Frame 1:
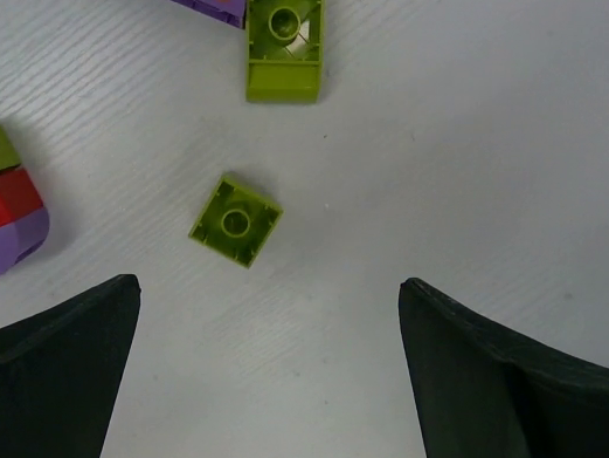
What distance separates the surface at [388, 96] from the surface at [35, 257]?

About 187 millimeters

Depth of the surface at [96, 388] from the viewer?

About 113 millimeters

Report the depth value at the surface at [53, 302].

About 223 millimeters

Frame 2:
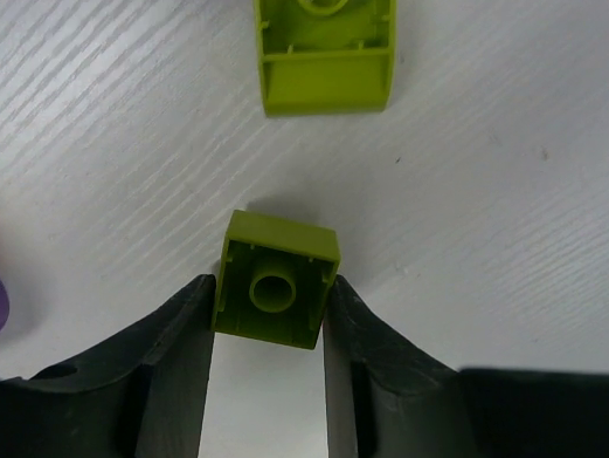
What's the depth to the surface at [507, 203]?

About 142 millimeters

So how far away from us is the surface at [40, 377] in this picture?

About 68 millimeters

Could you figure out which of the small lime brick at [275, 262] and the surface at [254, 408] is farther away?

The surface at [254, 408]

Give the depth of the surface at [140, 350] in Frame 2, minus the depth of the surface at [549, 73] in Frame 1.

-141 millimeters

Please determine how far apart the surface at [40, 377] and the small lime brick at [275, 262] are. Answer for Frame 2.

About 76 millimeters

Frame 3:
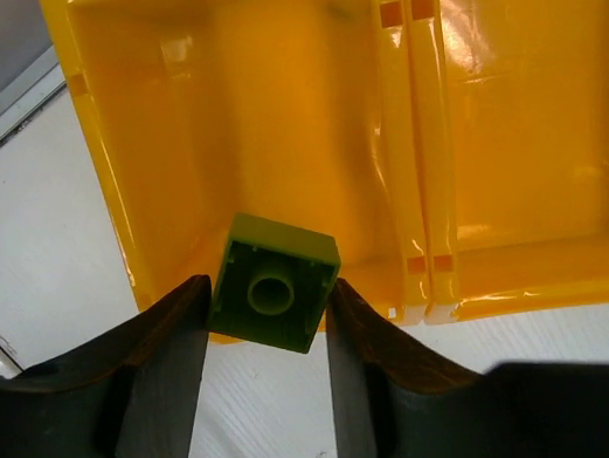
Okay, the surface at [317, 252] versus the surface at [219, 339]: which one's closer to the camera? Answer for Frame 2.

The surface at [317, 252]

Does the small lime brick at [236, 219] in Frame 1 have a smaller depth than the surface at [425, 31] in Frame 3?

No

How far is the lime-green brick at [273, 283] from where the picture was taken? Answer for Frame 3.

About 138 millimeters

